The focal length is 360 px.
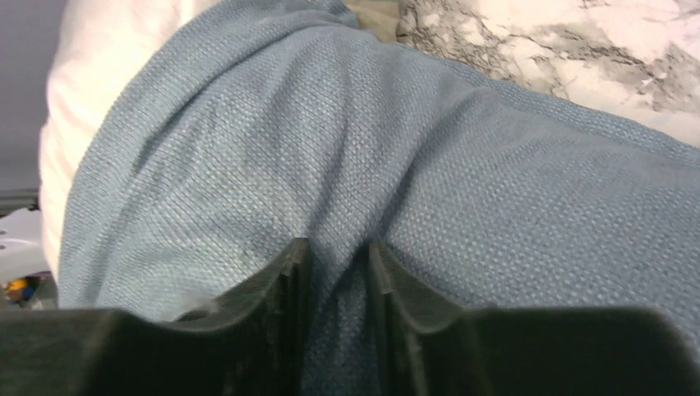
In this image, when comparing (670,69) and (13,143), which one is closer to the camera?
(670,69)

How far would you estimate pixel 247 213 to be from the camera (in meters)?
0.16

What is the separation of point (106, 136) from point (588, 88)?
13.04 inches

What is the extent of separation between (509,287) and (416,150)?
0.07 meters

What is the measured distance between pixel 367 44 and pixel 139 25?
13.6 cm

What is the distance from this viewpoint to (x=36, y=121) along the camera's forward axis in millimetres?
599

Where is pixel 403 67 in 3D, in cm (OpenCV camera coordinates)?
(2.7, -7.1, 19.0)

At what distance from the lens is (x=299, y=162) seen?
0.16 m

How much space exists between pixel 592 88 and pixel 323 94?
0.745 ft

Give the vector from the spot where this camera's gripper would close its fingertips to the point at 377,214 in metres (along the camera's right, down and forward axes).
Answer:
(0.016, -0.013, 0.003)

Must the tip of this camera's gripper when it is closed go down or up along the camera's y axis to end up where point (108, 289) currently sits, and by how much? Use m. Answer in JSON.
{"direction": "down", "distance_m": 0.025}

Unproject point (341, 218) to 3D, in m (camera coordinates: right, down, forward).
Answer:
(-0.005, 0.008, 0.154)

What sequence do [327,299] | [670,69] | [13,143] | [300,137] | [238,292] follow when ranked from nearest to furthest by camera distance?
[238,292] < [327,299] < [300,137] < [670,69] < [13,143]

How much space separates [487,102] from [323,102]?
0.08 metres

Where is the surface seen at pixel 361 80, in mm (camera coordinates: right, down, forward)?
(5, -59, 178)

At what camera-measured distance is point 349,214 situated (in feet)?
0.51

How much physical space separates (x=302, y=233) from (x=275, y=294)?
0.209ft

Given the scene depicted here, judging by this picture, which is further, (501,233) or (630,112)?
(630,112)

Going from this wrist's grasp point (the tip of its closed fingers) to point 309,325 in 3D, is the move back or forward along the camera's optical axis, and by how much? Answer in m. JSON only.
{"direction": "back", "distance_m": 0.023}

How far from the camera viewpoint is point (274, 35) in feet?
0.65

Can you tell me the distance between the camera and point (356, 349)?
135 mm

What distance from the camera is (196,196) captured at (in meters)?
0.16

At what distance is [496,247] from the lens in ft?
0.46

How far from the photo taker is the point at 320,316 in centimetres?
13.7

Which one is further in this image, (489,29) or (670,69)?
(489,29)

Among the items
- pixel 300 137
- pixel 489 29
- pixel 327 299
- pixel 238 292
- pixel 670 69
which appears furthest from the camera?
pixel 489 29

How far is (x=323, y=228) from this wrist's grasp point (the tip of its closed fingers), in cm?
1.1
